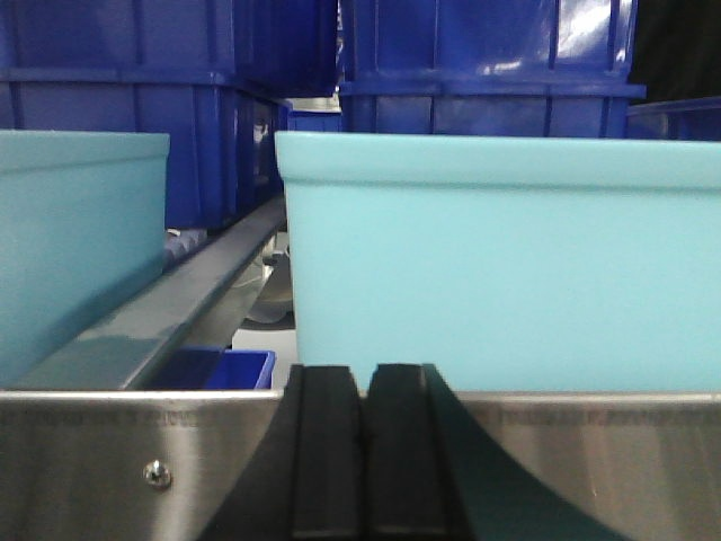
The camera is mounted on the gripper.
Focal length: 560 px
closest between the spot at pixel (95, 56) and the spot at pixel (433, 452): spot at pixel (433, 452)
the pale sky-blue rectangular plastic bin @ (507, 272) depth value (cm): 22
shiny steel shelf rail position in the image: (103, 452)
